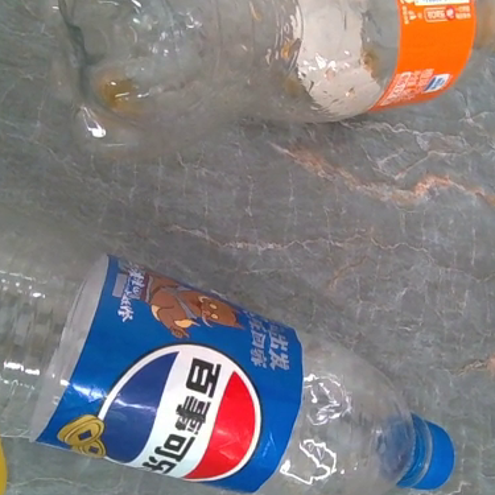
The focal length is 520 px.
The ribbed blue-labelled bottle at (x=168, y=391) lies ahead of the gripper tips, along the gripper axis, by 5.4 centimeters.
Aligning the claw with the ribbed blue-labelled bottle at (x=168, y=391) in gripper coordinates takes 2.8 centimeters left and 3.2 centimeters down.
